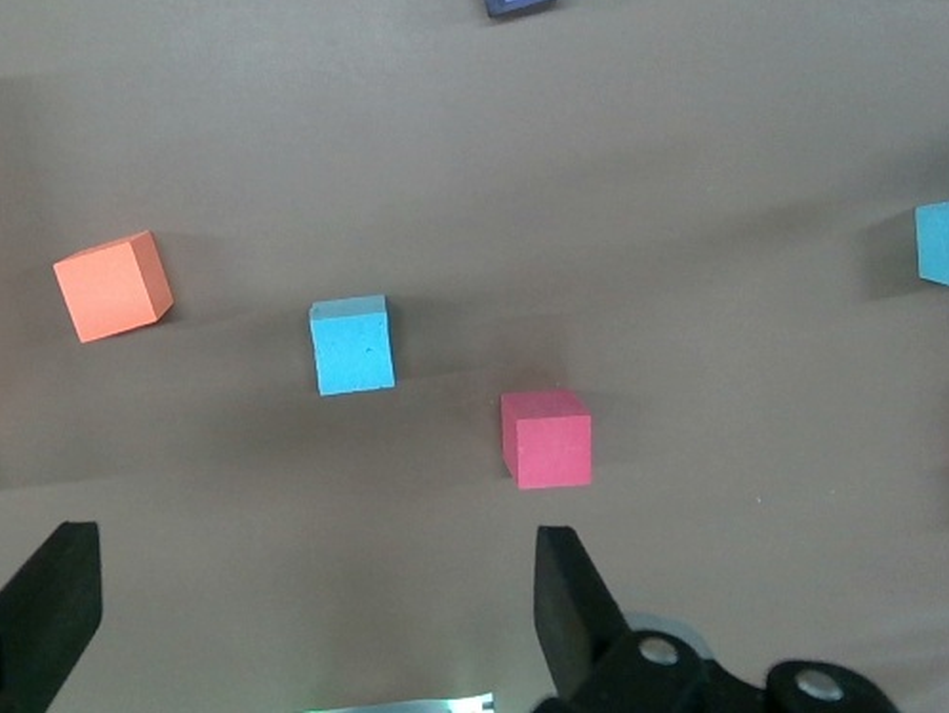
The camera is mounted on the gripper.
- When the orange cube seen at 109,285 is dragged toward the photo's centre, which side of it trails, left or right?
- left
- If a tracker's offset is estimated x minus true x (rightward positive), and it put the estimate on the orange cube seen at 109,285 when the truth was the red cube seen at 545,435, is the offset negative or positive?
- negative
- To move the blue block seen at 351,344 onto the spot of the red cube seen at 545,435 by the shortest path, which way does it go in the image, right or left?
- right
